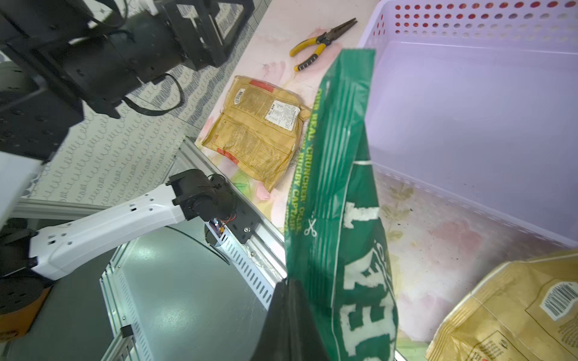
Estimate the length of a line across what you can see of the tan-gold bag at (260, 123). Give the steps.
True size ≈ 20.3 cm
Edges: (239, 166), (278, 87)
Size in the image = √((278 − 239)² + (166 − 87)²) = 88 px
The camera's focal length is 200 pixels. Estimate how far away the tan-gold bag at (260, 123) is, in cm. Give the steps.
Distance from the camera = focal length × true size ÷ size in the image = 200 × 20.3 ÷ 88 = 46.1 cm
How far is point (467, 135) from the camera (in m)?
0.307
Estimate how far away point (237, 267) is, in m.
0.459
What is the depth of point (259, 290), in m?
0.421
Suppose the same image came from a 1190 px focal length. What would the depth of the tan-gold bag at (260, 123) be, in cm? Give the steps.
Distance from the camera = focal length × true size ÷ size in the image = 1190 × 20.3 ÷ 88 = 274.5 cm
